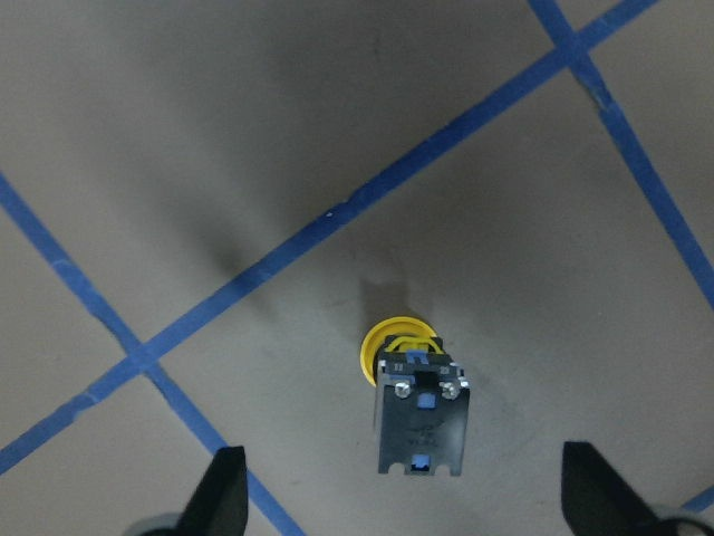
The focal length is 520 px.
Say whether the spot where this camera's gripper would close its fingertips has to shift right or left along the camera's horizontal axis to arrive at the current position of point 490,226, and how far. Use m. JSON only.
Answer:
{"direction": "right", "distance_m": 0.048}

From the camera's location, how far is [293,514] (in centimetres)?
26.5

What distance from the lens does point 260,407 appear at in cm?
25.4

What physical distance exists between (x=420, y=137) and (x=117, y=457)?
0.698 feet

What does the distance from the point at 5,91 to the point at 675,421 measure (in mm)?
353

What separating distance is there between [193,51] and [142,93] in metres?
0.03

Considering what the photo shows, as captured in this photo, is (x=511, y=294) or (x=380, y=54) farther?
(x=511, y=294)

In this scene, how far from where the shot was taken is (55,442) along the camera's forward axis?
0.831ft

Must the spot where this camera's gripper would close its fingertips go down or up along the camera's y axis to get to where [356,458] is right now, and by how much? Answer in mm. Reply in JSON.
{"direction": "down", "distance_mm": 37}

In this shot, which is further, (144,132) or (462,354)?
(462,354)

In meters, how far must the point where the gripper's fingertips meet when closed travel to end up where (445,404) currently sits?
0.03

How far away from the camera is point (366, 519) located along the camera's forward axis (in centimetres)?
26.7

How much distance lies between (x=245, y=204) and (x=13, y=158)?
104 mm

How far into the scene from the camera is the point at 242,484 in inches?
5.55

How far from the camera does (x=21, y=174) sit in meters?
0.23

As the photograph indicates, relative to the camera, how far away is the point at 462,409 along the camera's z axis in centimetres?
17.7

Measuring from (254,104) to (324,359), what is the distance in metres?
0.12

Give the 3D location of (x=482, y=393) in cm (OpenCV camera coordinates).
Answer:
(6.1, 6.1, 25.6)

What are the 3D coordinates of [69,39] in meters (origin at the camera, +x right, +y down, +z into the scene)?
(-0.124, -0.099, 0.221)

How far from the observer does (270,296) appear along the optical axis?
244 mm

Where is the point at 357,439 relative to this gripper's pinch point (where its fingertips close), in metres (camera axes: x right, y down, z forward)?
(-0.014, 0.027, 0.098)

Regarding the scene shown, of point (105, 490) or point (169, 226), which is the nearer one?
point (169, 226)

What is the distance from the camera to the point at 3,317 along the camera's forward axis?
241mm

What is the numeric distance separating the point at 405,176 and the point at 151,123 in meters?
0.12

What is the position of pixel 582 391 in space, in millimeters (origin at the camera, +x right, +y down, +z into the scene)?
(111, 60, 258)
